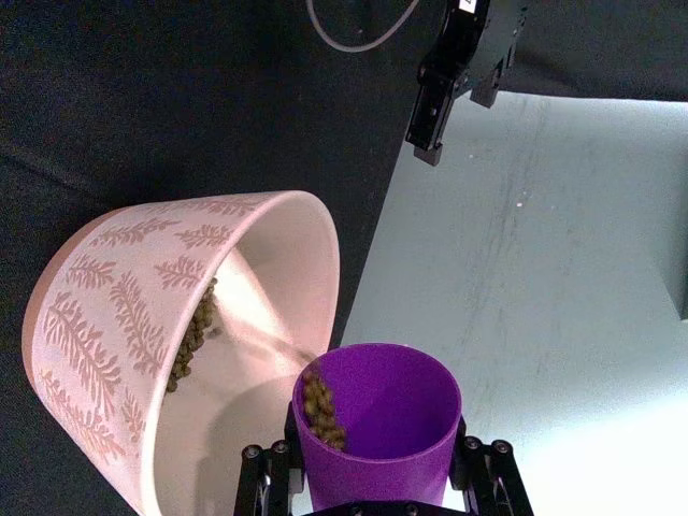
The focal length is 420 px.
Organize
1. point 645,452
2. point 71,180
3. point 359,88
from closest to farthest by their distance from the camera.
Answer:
point 71,180 < point 359,88 < point 645,452

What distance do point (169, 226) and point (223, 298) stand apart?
99 mm

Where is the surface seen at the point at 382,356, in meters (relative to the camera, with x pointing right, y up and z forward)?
(0.015, -0.037, 0.159)

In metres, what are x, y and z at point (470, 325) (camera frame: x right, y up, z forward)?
(0.235, -0.123, 0.782)

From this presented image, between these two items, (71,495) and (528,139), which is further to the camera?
(528,139)

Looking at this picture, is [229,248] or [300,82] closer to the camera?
[229,248]

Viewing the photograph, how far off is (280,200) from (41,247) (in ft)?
0.288

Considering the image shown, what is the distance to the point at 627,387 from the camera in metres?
0.696

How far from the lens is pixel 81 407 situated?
12.6cm

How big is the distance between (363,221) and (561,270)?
0.463 metres

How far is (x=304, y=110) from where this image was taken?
0.998 ft

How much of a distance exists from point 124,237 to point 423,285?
719 millimetres

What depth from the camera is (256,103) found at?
247 millimetres

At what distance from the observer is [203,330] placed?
22.9 centimetres

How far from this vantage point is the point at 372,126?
44.8cm

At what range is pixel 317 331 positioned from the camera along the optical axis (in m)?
0.233

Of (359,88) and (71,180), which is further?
(359,88)

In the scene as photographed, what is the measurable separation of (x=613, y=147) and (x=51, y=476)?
0.944 metres

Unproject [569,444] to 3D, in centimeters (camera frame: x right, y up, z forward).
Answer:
(37.4, -30.8, 69.5)

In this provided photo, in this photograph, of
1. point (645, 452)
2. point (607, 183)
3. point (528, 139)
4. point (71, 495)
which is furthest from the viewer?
point (528, 139)

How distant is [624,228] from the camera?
0.761 metres

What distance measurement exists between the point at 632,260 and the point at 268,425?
0.771 metres

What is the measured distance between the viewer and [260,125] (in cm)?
25.6
